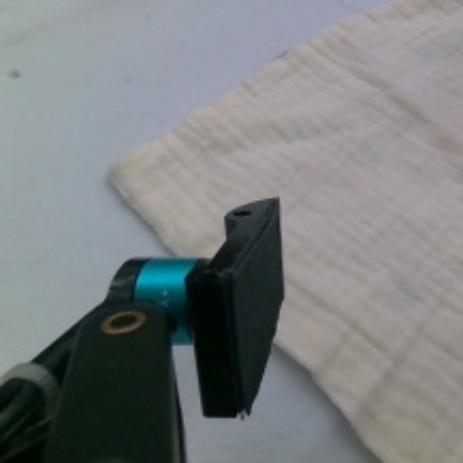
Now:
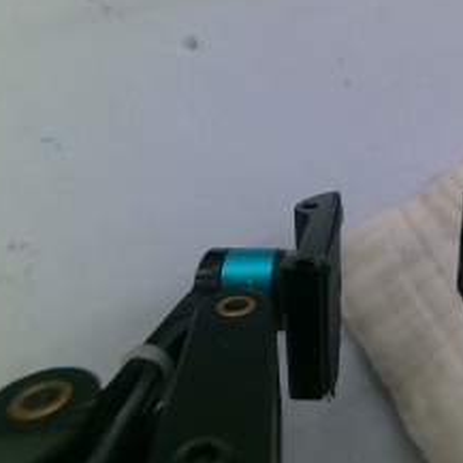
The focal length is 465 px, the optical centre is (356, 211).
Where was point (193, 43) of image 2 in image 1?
[16, 74]
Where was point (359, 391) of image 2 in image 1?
[136, 228]
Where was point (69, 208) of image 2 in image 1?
out of view
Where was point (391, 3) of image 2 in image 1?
[155, 26]
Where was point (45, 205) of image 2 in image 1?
out of view
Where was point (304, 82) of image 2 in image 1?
[95, 83]
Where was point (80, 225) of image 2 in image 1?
out of view
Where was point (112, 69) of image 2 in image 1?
out of view
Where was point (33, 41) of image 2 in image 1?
out of view
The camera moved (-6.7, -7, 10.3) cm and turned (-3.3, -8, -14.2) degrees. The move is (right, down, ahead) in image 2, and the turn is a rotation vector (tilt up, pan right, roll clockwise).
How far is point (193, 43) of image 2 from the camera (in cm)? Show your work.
Same point in image 1: (16, 74)
Lens distortion: too large to triangulate
Depth ≈ 16.8 cm
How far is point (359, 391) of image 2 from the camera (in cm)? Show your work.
Same point in image 1: (136, 228)
Lens distortion: small
Without the rotation = (136, 228) rotated by (3.3, 8, 14.2) degrees = (216, 157)
Shift in y = 157 - 391 = -234 px
Pixels from centre = 157 - 211 = -54 px
Depth = (focal length · move down - pixels from centre · move ahead) / shift = (465 · (-7) - (-54) · 10.3) / (-234) = (-3255 - (-556.2)) / (-234) = -2698.8 / (-234) = 11.5 cm
